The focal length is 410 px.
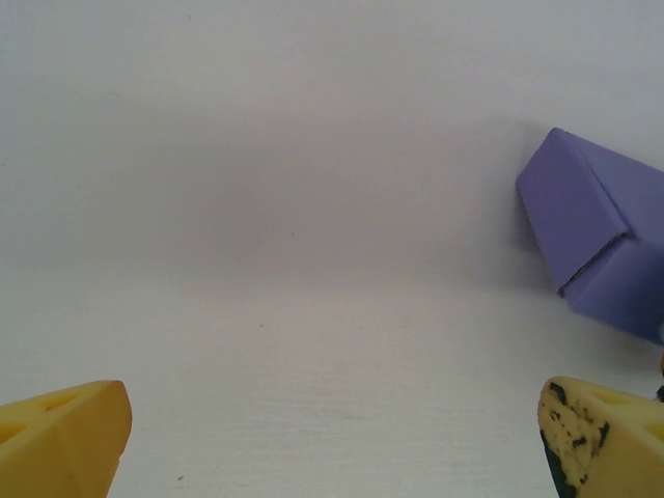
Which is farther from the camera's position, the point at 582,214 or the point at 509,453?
the point at 509,453

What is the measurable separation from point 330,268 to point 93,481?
156mm

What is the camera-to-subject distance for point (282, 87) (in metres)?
0.24

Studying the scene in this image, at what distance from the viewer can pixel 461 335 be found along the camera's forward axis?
0.754 feet

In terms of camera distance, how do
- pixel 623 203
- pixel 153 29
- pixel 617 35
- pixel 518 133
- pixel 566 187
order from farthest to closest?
pixel 617 35 > pixel 518 133 > pixel 153 29 > pixel 566 187 > pixel 623 203

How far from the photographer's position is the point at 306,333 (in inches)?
8.43

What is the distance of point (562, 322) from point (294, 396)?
16.6 centimetres

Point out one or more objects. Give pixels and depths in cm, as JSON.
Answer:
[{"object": "purple paper box", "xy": [597, 244], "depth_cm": 17.9}]

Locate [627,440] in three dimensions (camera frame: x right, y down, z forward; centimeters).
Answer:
(4.9, 3.2, 6.7)

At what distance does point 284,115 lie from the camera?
23.8 cm

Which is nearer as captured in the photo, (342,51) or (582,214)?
(582,214)

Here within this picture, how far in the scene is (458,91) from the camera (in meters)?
0.26

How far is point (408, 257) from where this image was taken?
23.3 cm

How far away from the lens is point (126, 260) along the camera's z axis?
205 mm

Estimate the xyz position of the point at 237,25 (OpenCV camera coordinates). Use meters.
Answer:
(-0.055, -0.135, 0.245)

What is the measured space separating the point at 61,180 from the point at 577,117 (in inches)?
12.66

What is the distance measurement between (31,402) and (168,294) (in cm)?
13.2

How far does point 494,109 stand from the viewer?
26.6 centimetres
